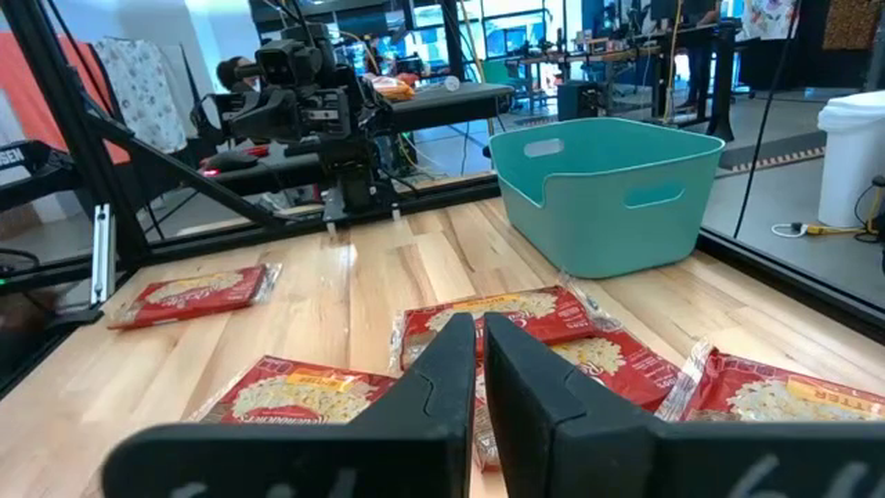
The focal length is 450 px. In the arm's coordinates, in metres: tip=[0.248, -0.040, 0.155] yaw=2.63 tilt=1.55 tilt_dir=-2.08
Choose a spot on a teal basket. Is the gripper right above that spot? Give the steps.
Teal basket: pixel (607, 187)
Spot straight below the gripper: below the image
Error right in the image ≈ 0.135 m
Error up in the image ≈ 0.306 m
Image right, in the arm's axes = (cos(yaw), sin(yaw)) = (cos(2.63), sin(2.63)) = (-0.872, 0.490)
Image up, in the arm's axes = (-sin(yaw), cos(yaw)) = (-0.490, -0.872)
Move = error right × image right + error up × image up = 0.135 × (-0.872, 0.490) + 0.306 × (-0.490, -0.872) = (-0.268, -0.201) m
New position = tip + move = (0.248, -0.040) + (-0.268, -0.201) = (-0.020, -0.241) m
Length of the move = √((-0.268)² + (-0.201)²) = 0.335 m
Lined up (within 0.02 m)? 0.335 ≥ 0.02, so no
